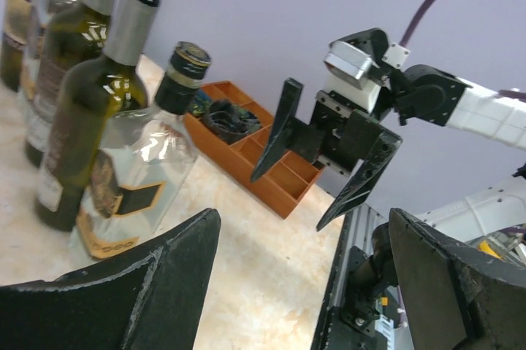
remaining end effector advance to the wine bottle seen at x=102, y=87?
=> 158 mm
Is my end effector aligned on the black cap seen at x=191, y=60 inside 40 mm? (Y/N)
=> N
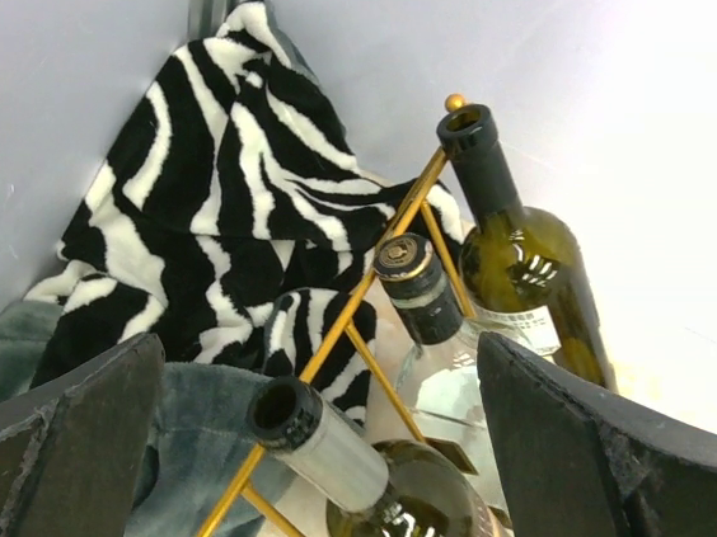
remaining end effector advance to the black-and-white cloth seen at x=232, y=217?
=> 217 mm
